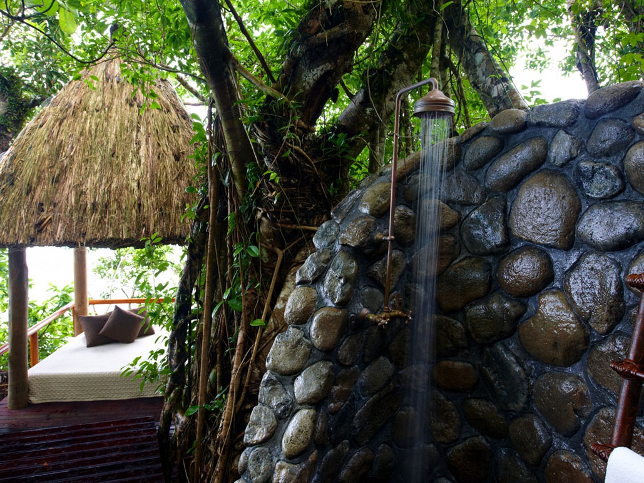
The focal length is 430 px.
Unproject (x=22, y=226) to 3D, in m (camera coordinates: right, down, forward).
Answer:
(-2.08, -0.10, 2.88)

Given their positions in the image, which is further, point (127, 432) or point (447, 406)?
point (127, 432)

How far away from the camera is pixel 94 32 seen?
308 centimetres

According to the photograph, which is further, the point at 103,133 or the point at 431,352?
the point at 103,133

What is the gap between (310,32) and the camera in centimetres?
191

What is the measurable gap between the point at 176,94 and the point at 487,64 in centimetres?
259

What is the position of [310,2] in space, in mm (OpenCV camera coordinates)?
(-54, -1094, 1953)

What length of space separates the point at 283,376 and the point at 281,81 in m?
1.31

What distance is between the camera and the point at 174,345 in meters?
2.45

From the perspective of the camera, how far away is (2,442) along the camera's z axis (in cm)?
226

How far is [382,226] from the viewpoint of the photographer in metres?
1.67

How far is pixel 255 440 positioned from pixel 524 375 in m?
0.99

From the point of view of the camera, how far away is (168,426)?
2484 mm

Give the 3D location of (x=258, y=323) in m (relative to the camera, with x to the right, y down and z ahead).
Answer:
(-0.28, 0.36, 1.87)

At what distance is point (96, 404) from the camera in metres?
3.48

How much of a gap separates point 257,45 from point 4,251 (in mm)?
4315

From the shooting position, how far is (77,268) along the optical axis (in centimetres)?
479

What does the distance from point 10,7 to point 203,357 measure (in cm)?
163

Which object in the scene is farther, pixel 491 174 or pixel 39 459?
pixel 39 459

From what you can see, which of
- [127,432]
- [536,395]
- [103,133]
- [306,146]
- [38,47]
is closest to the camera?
[536,395]

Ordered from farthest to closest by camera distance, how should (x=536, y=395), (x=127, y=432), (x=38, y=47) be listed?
(x=38, y=47)
(x=127, y=432)
(x=536, y=395)

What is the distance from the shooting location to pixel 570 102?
1.50m

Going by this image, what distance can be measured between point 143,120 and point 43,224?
1.04 meters
